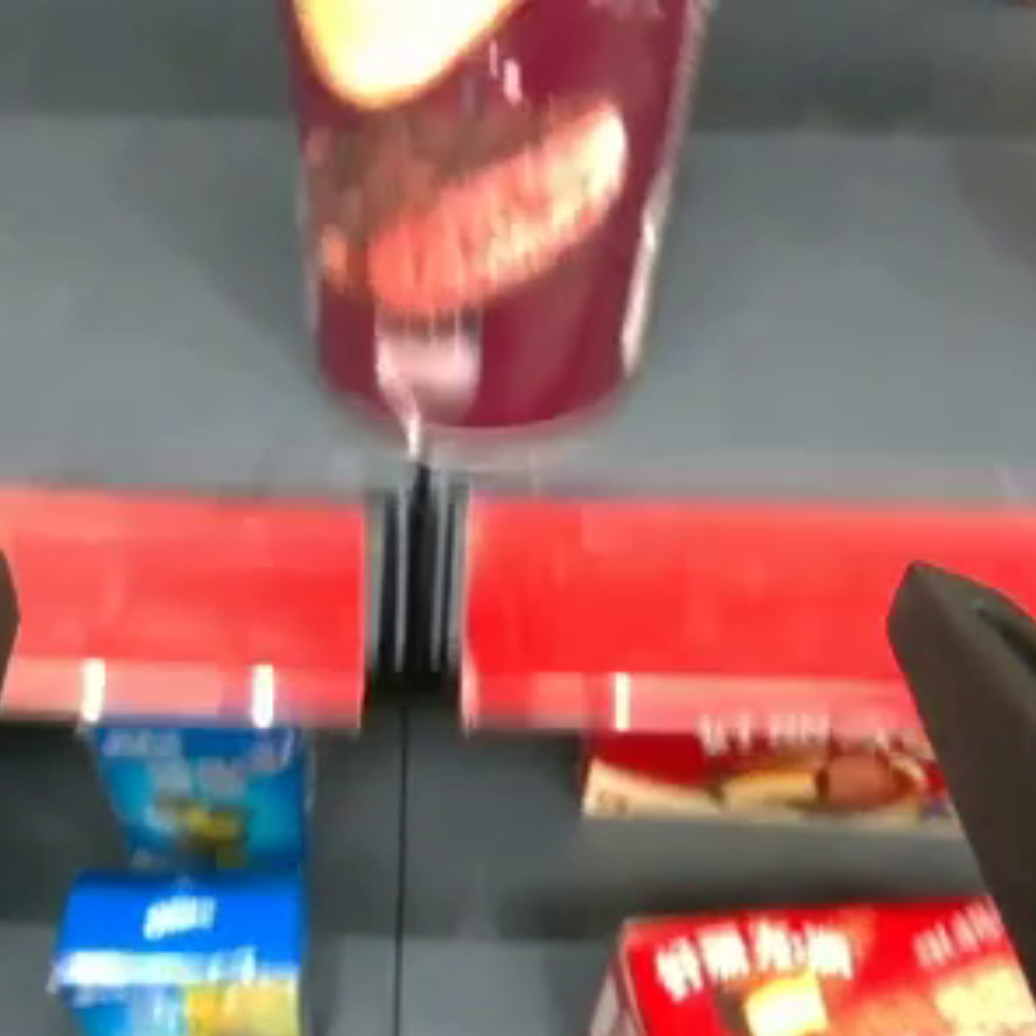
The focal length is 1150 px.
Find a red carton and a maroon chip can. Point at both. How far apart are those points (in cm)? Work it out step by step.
Red carton: at (792, 1020), depth ≈ 44.6 cm
Maroon chip can: at (491, 106), depth ≈ 17.0 cm
Gap in the image plane ≈ 27.4 cm
Depth gap = 44.6 − 17.0 = 27.6 cm
Straight-line distance = √(gap in the image plane² + depth gap²) = √(27.4² + 27.6²) = 38.9 cm
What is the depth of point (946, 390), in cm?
22.9
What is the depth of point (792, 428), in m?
0.223
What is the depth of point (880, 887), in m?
0.592
